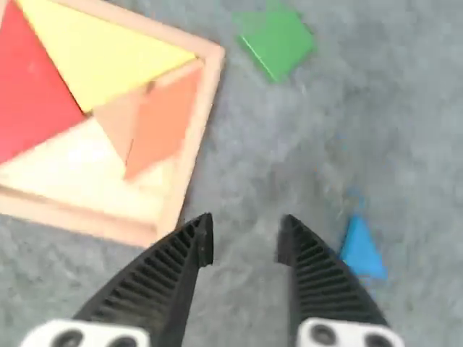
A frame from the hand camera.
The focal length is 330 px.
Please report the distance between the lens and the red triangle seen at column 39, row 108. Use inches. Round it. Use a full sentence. The camera is separated from the red triangle seen at column 39, row 108 by 7 in.
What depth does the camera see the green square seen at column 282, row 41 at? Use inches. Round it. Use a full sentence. Measured from the camera, the green square seen at column 282, row 41 is 8 in away.
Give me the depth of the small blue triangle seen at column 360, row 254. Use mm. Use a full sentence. The range from the camera to the small blue triangle seen at column 360, row 254 is 212 mm.
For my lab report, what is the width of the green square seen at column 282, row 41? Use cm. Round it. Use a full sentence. The width across the green square seen at column 282, row 41 works out to 4 cm.
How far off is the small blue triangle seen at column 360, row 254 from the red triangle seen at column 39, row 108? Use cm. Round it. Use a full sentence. distance from the red triangle seen at column 39, row 108 to the small blue triangle seen at column 360, row 254 is roughly 21 cm
